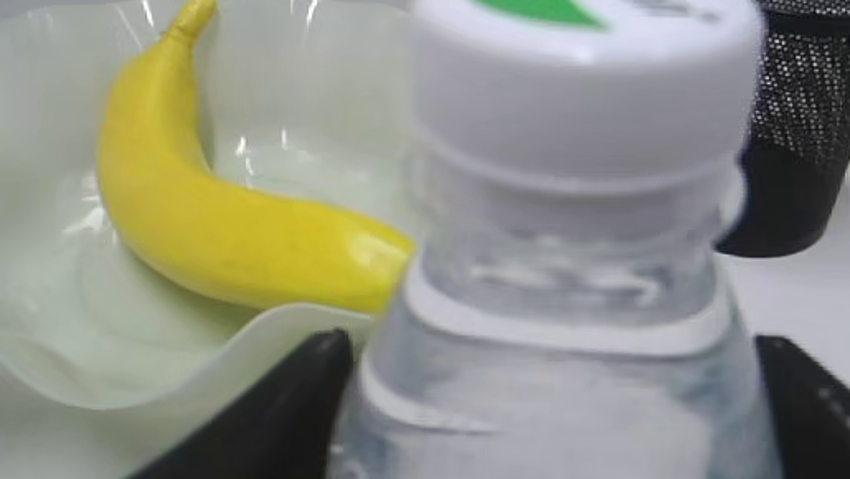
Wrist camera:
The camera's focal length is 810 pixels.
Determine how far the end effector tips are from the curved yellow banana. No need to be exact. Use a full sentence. The gap between the jaw tips and the curved yellow banana is about 137 mm.
